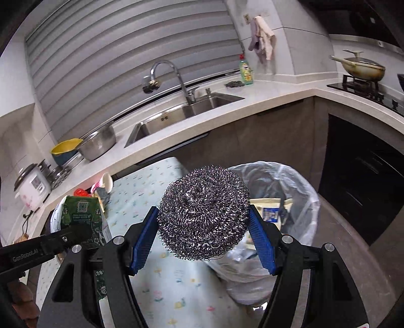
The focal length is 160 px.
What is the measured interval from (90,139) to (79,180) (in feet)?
0.666

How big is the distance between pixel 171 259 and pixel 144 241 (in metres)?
0.189

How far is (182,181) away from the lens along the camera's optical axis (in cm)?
12.9

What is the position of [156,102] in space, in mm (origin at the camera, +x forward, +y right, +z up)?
(986, -323, 467)

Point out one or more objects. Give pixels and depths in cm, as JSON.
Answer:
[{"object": "steel scourer", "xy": [205, 214], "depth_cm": 9.6}, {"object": "bin", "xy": [282, 192], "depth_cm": 33.8}]

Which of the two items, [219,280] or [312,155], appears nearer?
[219,280]

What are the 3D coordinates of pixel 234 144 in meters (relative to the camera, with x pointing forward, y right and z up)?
(0.628, 0.130, 0.102)

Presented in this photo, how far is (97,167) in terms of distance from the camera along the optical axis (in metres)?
0.555

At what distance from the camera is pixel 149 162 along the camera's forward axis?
1.807ft

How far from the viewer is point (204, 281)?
18.8 centimetres

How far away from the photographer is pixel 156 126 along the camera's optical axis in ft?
3.147

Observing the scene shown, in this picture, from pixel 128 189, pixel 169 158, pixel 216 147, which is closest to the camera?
pixel 128 189

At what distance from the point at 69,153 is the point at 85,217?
969 mm

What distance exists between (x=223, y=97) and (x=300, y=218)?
0.754m

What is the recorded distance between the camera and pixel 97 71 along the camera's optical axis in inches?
28.97

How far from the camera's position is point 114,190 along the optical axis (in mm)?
488

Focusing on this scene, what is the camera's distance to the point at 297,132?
2.271 ft

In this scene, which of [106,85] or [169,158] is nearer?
[169,158]
